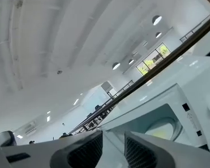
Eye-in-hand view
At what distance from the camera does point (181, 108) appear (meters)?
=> ~0.155 m.
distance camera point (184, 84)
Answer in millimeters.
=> ~134 mm.
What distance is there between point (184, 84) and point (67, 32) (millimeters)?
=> ~3755 mm.
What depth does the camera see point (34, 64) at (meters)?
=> ~2.838 m.
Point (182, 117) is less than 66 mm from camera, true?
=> No.
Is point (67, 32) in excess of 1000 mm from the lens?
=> Yes.
